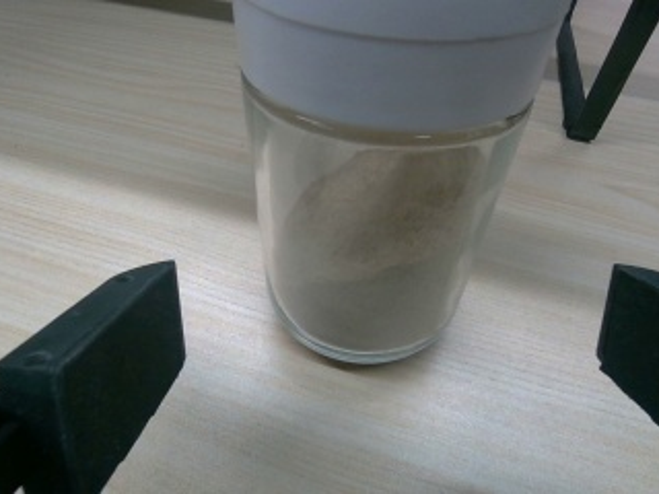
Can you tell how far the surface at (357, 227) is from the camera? That's 139 mm.
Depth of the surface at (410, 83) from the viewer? The surface at (410, 83) sits about 105 mm away.
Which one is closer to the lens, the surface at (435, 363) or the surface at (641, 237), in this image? The surface at (435, 363) sits closer.
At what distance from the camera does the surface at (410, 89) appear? It's roughly 106 mm from the lens.
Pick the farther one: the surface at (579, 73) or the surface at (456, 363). The surface at (579, 73) sits farther back.
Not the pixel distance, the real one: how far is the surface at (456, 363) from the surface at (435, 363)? Best guess: 9 mm.
